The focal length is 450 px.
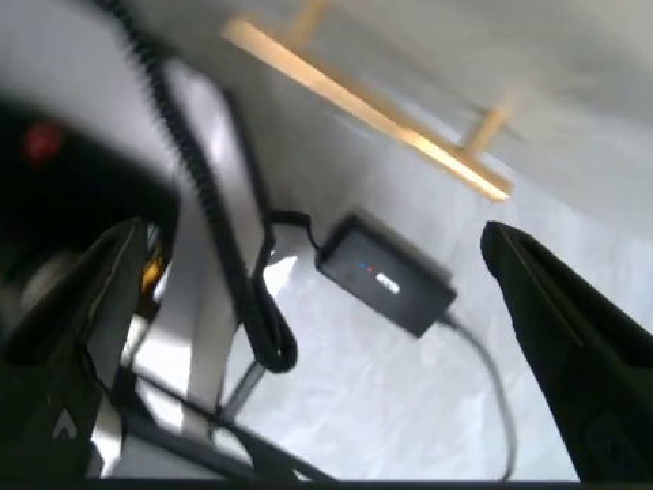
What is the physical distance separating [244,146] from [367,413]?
0.61 meters

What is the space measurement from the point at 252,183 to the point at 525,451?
803 mm

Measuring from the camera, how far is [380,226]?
0.70 meters

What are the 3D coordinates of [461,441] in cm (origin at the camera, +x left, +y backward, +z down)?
(-25.7, -87.5, 37.8)

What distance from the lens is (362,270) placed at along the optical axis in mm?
711

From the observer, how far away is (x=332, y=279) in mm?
719

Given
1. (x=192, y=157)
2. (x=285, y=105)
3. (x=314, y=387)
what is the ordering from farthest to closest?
(x=314, y=387) → (x=285, y=105) → (x=192, y=157)

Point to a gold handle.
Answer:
(369, 102)

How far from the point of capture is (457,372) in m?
0.81

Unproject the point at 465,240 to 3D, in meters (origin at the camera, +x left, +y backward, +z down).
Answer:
(-0.218, -0.723, -0.008)

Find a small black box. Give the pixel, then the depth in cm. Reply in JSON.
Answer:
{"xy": [389, 272], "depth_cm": 71.3}

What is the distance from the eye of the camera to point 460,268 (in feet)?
2.43

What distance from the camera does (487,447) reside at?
34.89 inches

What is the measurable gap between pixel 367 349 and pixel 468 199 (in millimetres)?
301

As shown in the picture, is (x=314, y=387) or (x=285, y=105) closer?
(x=285, y=105)

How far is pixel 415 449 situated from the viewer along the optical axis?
877 millimetres

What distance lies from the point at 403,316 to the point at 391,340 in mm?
57

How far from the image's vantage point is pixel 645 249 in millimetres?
775
